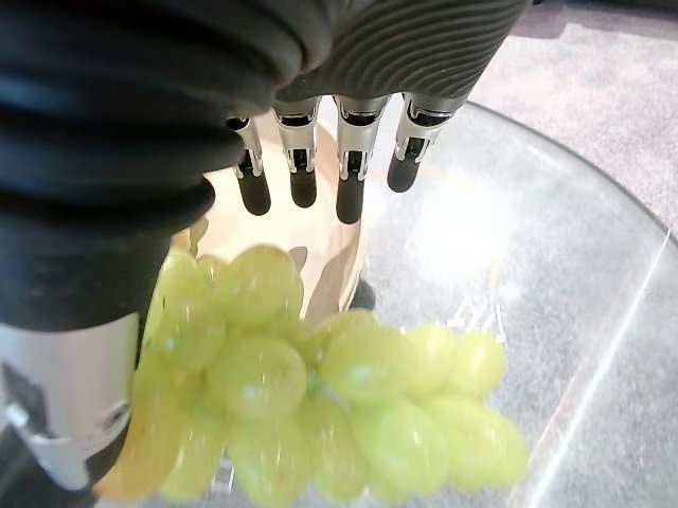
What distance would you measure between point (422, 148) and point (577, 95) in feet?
2.717

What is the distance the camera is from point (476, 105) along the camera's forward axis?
0.748 meters

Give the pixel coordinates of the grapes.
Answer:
(317,392)

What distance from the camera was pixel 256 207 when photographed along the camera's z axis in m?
0.184

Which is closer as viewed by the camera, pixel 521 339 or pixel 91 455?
pixel 91 455

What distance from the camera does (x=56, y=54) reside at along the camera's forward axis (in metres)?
0.034

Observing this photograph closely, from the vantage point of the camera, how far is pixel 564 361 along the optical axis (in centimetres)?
50.8

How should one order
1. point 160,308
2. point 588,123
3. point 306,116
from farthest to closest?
point 588,123
point 306,116
point 160,308

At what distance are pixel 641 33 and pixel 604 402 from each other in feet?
3.022

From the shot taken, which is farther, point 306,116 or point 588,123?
point 588,123

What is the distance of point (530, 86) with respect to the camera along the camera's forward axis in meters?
0.761

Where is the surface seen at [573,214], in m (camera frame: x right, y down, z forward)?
(0.451, -0.104, 0.614)

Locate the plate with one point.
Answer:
[333, 265]

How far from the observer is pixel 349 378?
0.343 ft

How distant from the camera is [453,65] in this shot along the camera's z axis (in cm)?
8.8

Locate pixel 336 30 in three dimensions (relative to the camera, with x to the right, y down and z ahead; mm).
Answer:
(2, -47, 66)

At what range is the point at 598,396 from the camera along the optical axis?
482 millimetres

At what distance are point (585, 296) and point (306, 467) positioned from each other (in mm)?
618

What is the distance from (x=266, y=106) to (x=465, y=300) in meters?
0.572
